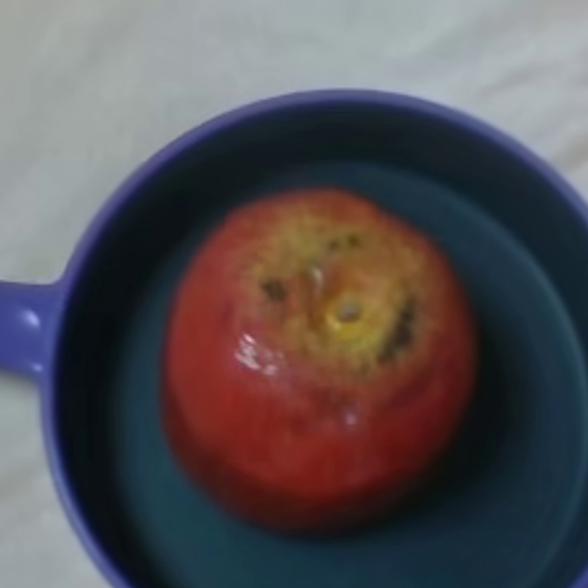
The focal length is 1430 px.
In reality, the apple is 6.7 centimetres wide.
Comparing the apple and the pan, the more distant object is the pan.
